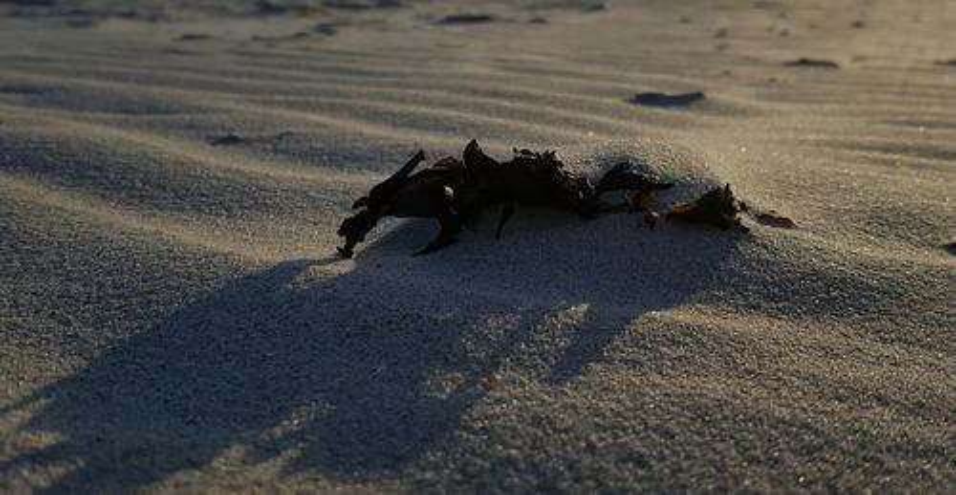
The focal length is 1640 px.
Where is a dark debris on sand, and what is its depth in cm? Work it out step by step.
Position in the image: (666, 100)
Endpoints: (628, 100), (702, 98)
Size in the image = sqrt((702 - 628)^2 + (100 - 98)^2) = 74 px
Physical size ≈ 6.4 cm
Depth = focal length * physical size / size in the image = 1640 * 6.4 / 74 = 141.8 cm
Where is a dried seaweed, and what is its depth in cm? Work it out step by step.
Position in the image: (526, 190)
Endpoints: (362, 197), (790, 220)
Size in the image = sqrt((790 - 362)^2 + (220 - 197)^2) = 429 px
Physical size ≈ 25.2 cm
Depth = focal length * physical size / size in the image = 1640 * 25.2 / 429 = 96.3 cm
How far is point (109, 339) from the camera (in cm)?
86.2
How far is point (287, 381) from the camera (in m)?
0.82
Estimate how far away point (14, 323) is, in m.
0.88
